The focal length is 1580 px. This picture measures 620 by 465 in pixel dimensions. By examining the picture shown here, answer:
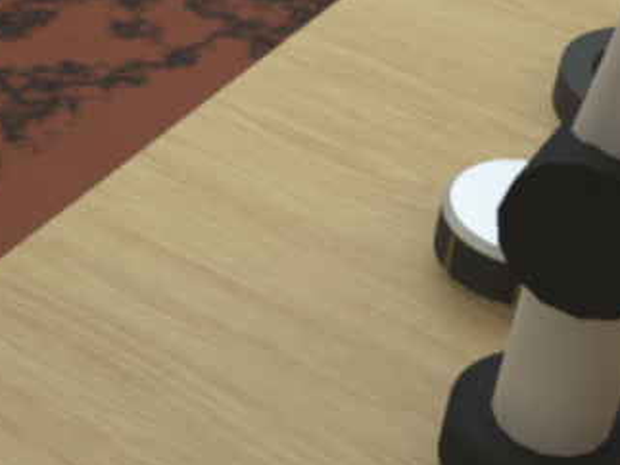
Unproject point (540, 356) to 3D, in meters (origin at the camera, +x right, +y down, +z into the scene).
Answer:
(0.091, 0.049, 0.625)

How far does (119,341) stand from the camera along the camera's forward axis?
73.0cm

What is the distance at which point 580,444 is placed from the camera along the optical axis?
0.650 metres

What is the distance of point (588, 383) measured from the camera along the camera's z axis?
626 millimetres

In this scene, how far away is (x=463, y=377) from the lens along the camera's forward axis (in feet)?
2.243

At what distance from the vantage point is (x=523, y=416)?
0.646 m

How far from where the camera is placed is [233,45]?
2.317 meters

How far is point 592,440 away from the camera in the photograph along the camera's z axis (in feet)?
2.136

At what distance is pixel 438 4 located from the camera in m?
1.004

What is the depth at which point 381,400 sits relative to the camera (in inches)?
28.26
